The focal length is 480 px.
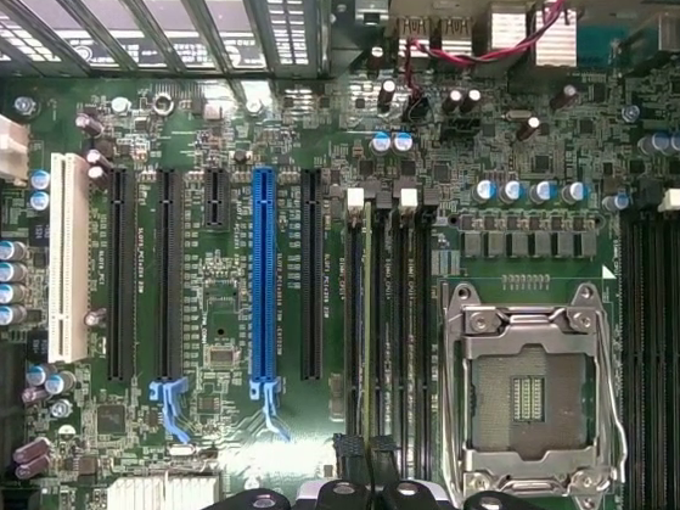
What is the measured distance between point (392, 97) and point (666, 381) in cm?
17.8

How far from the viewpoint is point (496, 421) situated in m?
0.207

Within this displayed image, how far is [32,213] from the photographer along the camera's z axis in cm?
20.7

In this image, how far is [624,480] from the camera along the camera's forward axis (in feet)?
0.673

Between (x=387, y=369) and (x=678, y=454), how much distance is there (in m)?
0.137

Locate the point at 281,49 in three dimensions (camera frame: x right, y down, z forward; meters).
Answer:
(-0.023, -0.081, 0.192)

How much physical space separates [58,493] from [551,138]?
0.269 metres

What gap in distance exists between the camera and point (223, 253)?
21.1cm

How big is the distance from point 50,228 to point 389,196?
0.456ft

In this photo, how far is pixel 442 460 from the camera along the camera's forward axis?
207mm

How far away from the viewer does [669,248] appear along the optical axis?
0.214 m

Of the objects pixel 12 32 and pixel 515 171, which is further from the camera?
pixel 515 171

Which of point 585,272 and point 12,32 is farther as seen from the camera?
point 585,272

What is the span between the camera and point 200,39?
0.185 meters

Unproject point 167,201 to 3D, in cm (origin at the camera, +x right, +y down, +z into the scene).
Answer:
(-7.4, -2.3, 20.5)

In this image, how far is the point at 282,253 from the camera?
0.211m

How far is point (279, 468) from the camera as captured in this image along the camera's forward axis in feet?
0.674

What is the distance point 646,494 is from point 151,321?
0.764 ft

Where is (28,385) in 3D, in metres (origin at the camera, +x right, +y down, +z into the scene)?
(-0.133, 0.056, 0.201)

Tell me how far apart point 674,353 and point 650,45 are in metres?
0.135
